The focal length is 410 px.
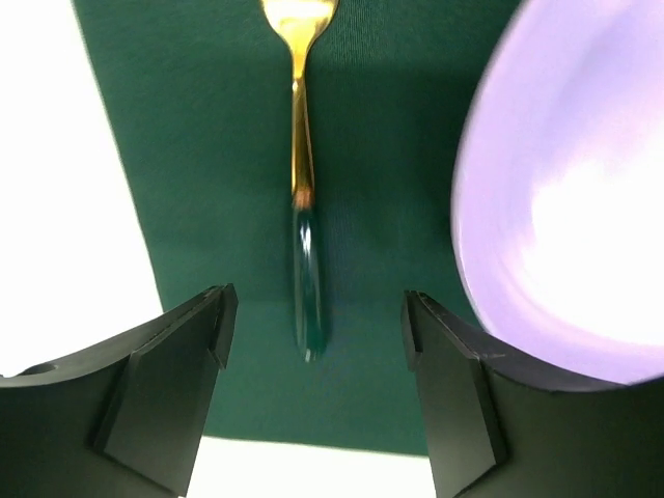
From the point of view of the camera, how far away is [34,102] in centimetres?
14.7

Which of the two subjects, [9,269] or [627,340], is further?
[9,269]

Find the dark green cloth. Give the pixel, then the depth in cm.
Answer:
[187,155], 14.8 cm

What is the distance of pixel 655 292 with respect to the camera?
16.0 cm

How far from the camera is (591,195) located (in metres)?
0.139

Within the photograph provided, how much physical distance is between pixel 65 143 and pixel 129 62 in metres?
0.049

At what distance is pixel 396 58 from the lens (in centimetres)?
12.3

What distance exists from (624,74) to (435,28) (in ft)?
0.184

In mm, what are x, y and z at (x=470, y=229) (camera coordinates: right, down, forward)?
(46, -8, 134)

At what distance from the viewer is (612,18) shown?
108 millimetres

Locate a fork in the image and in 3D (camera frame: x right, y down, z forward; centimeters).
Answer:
(301,197), at (-1.1, -2.0, 14.9)

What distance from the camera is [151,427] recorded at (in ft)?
0.298

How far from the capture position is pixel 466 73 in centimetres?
12.3

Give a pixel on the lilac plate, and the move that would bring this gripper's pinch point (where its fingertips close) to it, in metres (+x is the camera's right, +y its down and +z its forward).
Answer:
(560,208), offset (0.086, -0.032, -0.007)

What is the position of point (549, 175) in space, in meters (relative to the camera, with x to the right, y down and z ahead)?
(0.073, -0.026, 0.135)

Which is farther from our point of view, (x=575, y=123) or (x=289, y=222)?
(x=289, y=222)

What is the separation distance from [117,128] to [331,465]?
24.3 centimetres

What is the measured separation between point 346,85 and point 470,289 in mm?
80

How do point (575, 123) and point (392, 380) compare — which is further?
point (392, 380)

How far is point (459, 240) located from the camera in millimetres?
133
